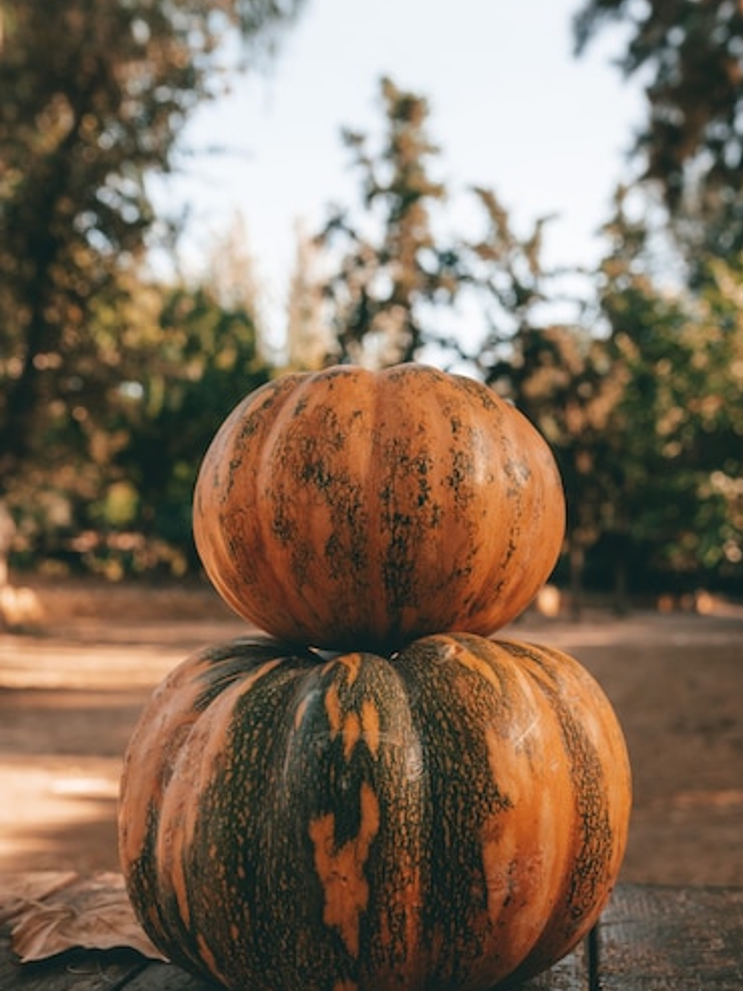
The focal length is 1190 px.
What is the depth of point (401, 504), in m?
0.66
